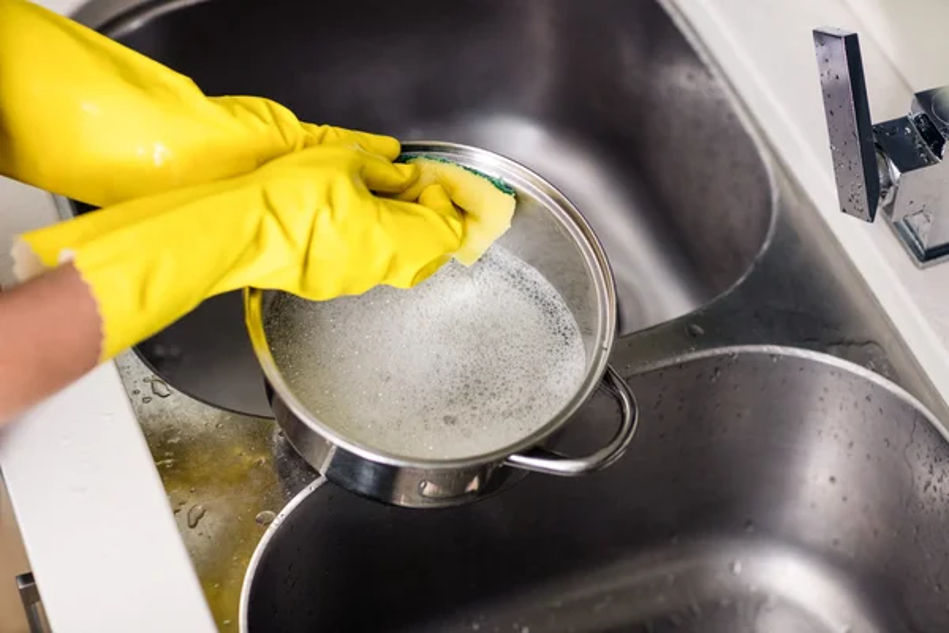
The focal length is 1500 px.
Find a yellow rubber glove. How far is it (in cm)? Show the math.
Pixel: (252, 238)
Edge pixels: (18, 272), (454, 209)
Size in pixels = √((454 - 18)² + (272 - 209)²) = 441 px
Actual size ≈ 26.4 cm
Distance = focal length × actual size / size in pixels = 1500 × 26.4 / 441 = 89.8 cm
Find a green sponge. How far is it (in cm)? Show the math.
Pixel: (464, 166)
Edge pixels: (400, 154), (516, 192)
Size in pixels = √((516 - 400)² + (192 - 154)²) = 122 px
Actual size ≈ 8.5 cm
Distance = focal length × actual size / size in pixels = 1500 × 8.5 / 122 = 104.5 cm
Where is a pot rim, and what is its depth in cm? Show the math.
Pixel: (601, 328)
Edge pixels: (307, 426), (595, 236)
Size in pixels = √((595 - 307)² + (426 - 236)²) = 345 px
Actual size ≈ 23.4 cm
Distance = focal length × actual size / size in pixels = 1500 × 23.4 / 345 = 101.7 cm
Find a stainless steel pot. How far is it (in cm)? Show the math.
Pixel: (499, 469)
Edge pixels: (347, 488), (597, 244)
Size in pixels = √((597 - 347)² + (488 - 244)²) = 349 px
Actual size ≈ 22.2 cm
Distance = focal length × actual size / size in pixels = 1500 × 22.2 / 349 = 95.4 cm
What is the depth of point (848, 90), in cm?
89.9
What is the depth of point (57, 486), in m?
0.937
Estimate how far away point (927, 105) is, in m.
0.963
